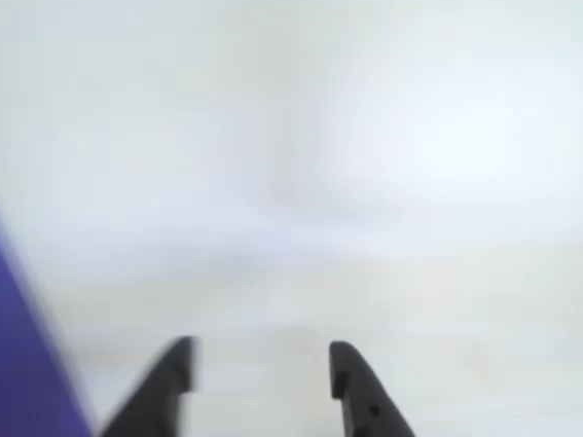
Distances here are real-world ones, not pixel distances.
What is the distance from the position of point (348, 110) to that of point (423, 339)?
11.3 centimetres

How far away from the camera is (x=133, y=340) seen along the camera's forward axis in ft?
0.555

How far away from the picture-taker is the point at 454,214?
0.171 meters

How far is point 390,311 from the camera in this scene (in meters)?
0.171

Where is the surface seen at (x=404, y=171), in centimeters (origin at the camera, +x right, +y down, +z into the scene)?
(5.1, -2.1, 17.0)

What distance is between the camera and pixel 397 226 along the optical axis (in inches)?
6.72

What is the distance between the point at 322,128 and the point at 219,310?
0.327 feet

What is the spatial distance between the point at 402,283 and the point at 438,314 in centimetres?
2.2

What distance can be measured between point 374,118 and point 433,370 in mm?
122

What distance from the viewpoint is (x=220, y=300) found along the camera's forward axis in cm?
16.9

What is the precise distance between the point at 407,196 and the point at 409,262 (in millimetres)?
31

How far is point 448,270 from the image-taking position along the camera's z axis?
0.171 metres

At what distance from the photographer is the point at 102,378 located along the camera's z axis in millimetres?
169

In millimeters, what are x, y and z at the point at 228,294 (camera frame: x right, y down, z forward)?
(-31, 37, 170)

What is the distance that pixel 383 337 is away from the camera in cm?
17.2

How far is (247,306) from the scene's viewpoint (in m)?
0.170

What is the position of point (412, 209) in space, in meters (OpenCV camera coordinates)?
(0.055, -0.004, 0.170)
